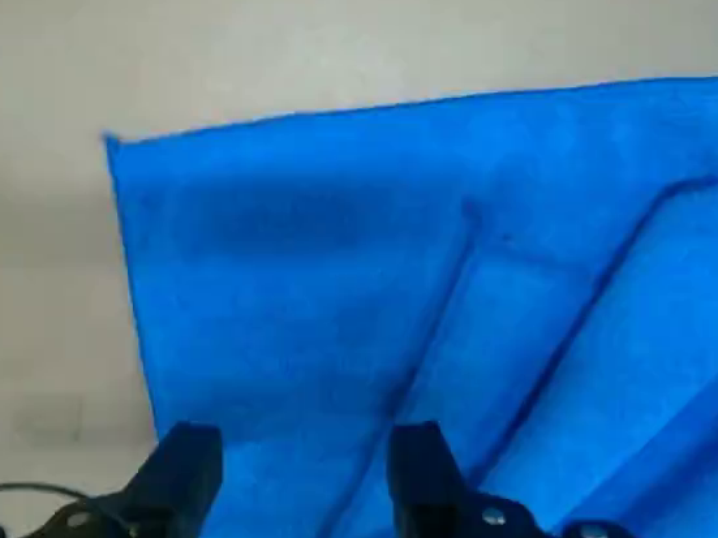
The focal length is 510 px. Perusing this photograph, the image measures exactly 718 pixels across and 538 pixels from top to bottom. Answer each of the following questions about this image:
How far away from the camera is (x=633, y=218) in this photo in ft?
0.622

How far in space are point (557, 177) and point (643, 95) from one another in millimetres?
40

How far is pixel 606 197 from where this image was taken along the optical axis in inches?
7.37

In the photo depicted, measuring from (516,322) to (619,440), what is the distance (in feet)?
0.218

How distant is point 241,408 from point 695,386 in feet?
0.592

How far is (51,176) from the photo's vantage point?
0.600 feet

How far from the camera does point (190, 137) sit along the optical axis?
17.9cm

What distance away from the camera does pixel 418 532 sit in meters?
0.100

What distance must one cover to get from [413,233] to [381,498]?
11.6 centimetres

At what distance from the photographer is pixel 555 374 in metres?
0.202

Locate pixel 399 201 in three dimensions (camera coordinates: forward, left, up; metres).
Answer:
(0.186, -0.015, 0.025)

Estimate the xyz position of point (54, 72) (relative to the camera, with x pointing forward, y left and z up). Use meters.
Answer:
(0.174, 0.108, 0.070)

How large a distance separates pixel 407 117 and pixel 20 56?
138mm

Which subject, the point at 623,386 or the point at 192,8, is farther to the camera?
the point at 623,386

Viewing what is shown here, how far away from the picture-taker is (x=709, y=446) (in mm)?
208

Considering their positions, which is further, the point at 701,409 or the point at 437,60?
the point at 701,409

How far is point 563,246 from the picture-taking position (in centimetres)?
19.1

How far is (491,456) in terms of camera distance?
0.212 metres

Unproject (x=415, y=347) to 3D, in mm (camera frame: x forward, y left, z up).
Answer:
(199, -22, -31)

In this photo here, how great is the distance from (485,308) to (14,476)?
8.44 inches
